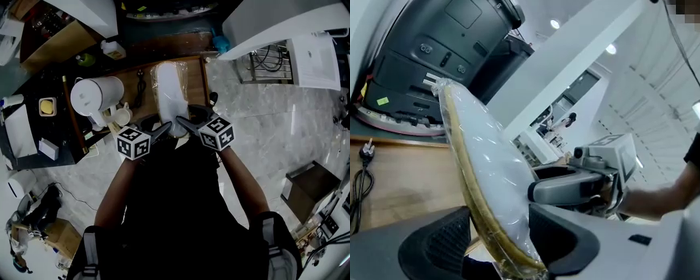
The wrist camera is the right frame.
<question>Find the distance between the slippers at 485,165 and the camera. Measure in inches.</question>
<answer>4.0 inches</answer>
<question>How far is the surface at 573,103 from where the picture was taken in inches?</question>
<answer>225.0 inches</answer>
<question>How far are the surface at 556,214 and the surface at 573,103 from each other in inches?</question>
<answer>250.7 inches</answer>
<question>I want to know how far the surface at 517,83 is from the camera. Measure in inches.</question>
<answer>28.1 inches</answer>
<question>I need the actual distance from the slippers at 485,165 to the surface at 579,133, not the on-screen one. Measure in inches.</question>
<answer>217.9 inches</answer>
